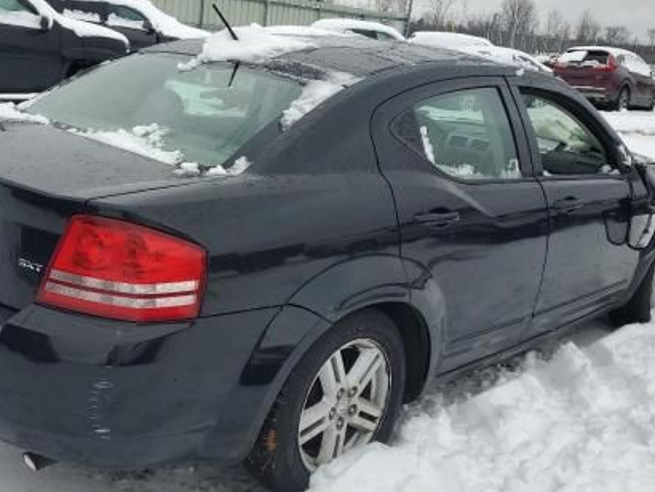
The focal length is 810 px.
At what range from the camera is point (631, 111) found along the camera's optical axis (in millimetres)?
20054

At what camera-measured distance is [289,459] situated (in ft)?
8.65

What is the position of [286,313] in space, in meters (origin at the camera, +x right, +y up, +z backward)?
(-0.12, -0.20, -2.41)

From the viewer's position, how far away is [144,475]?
2.81 meters

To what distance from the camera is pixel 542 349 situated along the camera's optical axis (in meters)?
4.25

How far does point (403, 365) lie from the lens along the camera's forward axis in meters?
2.99

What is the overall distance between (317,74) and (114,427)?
4.79ft

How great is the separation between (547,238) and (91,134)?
6.39ft

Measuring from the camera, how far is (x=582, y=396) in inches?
144

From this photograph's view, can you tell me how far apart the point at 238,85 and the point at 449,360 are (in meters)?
1.34

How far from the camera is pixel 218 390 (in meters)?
2.31

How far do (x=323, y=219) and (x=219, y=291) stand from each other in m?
0.46

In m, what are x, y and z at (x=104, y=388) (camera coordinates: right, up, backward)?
(-0.59, -0.38, -2.13)

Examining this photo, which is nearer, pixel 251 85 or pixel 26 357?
pixel 26 357

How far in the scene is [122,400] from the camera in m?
2.15

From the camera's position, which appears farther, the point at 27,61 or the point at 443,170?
the point at 27,61

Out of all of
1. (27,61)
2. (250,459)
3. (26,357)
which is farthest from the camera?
(27,61)

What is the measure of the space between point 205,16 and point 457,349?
23.4 meters

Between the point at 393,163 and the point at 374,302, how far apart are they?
507mm

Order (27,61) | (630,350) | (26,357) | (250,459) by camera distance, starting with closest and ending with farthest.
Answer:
(26,357)
(250,459)
(630,350)
(27,61)

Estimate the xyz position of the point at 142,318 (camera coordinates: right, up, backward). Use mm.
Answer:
(-494, -195, -2144)

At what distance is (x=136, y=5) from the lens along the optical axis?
13.3m

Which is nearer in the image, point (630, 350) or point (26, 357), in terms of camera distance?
point (26, 357)
